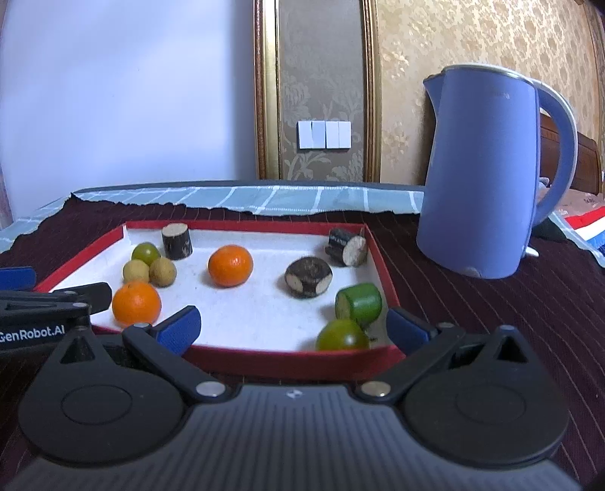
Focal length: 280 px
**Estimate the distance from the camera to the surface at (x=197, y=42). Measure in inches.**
Roughly 29.8 inches.

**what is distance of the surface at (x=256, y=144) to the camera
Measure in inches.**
Roughly 32.9 inches.

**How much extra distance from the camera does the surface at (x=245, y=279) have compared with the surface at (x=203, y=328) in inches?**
Roughly 2.0 inches.

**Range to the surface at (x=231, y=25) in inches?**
Roughly 29.3 inches.

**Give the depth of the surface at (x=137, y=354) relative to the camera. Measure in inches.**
Roughly 2.8 inches.

